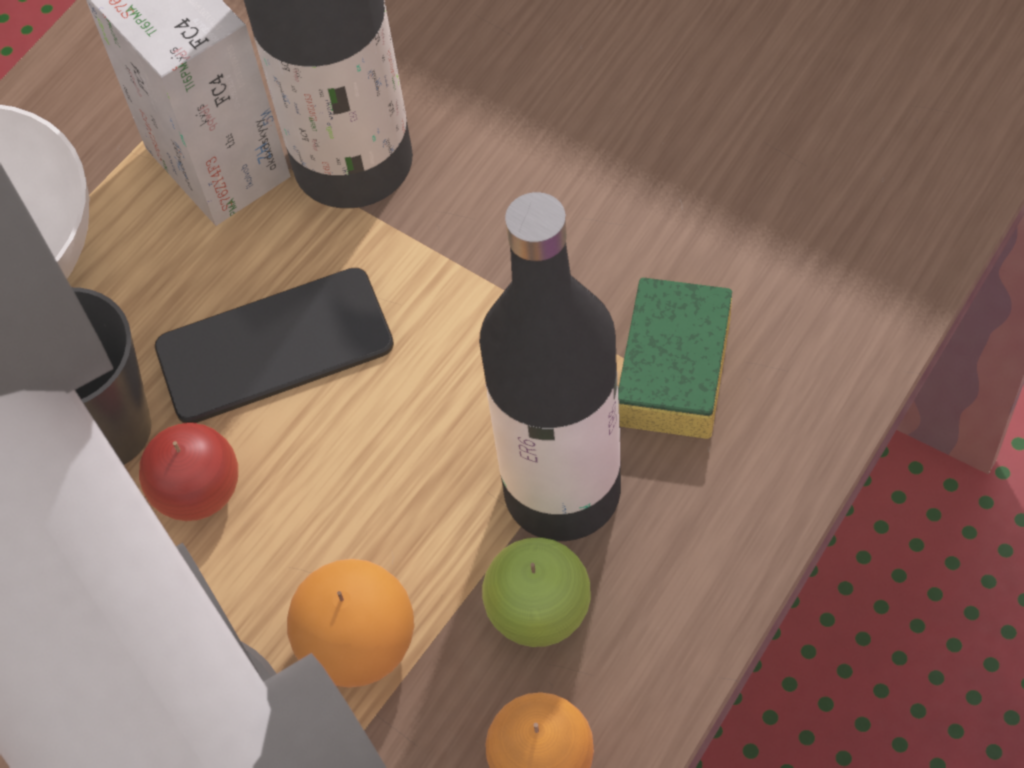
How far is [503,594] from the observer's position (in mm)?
1058

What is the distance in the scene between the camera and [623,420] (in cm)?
116.1

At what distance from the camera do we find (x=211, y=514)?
1138 millimetres

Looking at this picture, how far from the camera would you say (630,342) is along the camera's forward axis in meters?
1.16

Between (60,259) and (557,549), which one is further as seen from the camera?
(60,259)

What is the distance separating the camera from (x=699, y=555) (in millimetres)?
1121

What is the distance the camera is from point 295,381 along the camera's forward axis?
1197mm

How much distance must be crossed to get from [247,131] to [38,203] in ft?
0.56

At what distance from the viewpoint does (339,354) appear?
1.20 m

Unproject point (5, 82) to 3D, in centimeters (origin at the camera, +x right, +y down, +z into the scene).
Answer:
(-38.5, -22.9, 135.7)

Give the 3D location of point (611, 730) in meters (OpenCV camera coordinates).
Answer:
(0.060, 0.207, 1.068)

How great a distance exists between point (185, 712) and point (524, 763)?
53.4 centimetres

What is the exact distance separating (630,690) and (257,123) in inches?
18.25

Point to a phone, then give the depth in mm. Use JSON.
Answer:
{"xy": [273, 345], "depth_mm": 1211}

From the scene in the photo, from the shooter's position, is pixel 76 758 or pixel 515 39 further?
pixel 515 39

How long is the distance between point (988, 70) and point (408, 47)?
0.43 metres

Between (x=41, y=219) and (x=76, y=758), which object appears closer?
(x=76, y=758)

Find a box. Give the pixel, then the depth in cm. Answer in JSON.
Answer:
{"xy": [195, 97], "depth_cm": 116.7}

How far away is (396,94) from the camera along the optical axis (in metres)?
1.22
